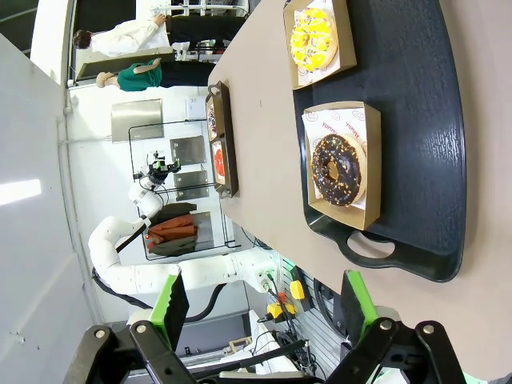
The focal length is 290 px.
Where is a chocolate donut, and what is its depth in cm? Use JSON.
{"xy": [334, 152], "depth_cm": 34.6}
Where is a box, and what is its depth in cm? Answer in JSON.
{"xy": [358, 218], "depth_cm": 33.1}
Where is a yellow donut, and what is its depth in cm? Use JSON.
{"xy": [314, 42], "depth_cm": 33.8}
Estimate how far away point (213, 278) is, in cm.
103.6
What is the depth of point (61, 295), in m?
2.819
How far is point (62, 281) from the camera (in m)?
2.962
